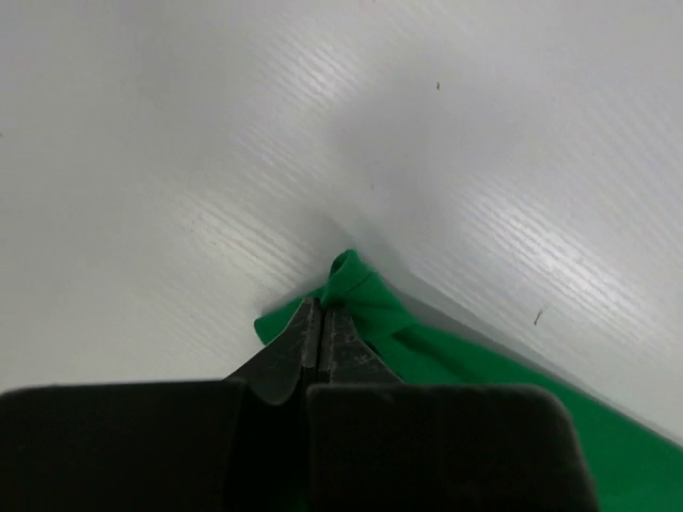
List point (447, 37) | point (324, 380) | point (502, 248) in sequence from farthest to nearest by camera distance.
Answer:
point (502, 248) > point (447, 37) > point (324, 380)

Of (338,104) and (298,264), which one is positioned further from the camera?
(298,264)

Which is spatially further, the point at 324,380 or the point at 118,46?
the point at 118,46

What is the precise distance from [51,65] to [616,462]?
298 mm

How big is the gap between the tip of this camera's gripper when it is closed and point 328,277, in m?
0.034

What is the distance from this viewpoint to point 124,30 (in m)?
0.157

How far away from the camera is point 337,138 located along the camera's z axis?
6.46 inches

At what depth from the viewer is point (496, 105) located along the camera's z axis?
15.6 cm

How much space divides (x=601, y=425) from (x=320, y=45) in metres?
0.204

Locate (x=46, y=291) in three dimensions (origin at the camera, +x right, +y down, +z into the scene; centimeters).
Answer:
(-14.0, 1.4, 19.4)

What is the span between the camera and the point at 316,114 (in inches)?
6.37

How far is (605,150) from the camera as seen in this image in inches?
6.26

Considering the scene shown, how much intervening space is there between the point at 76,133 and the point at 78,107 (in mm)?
11

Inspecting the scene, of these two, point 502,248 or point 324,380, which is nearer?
point 324,380

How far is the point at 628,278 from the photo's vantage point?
0.174 meters

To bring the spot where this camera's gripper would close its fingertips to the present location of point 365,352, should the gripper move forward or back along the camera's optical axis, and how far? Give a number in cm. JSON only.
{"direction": "back", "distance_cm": 5.4}

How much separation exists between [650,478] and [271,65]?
0.248m

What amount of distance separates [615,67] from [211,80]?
15.0 cm

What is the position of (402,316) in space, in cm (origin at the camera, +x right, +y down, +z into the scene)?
(2.5, 2.3, 17.7)

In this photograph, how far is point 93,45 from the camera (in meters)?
0.159

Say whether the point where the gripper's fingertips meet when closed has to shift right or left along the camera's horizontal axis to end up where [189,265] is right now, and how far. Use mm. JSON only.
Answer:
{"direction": "left", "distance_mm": 63}

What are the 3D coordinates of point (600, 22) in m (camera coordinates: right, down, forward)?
(0.091, -0.085, 0.146)

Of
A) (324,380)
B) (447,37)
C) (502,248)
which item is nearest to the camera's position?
(324,380)

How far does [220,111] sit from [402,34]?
0.075m

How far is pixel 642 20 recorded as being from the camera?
0.477 ft

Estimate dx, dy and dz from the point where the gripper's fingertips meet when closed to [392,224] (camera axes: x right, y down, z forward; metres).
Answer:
(0.026, -0.032, 0.024)

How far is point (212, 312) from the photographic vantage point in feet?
0.627
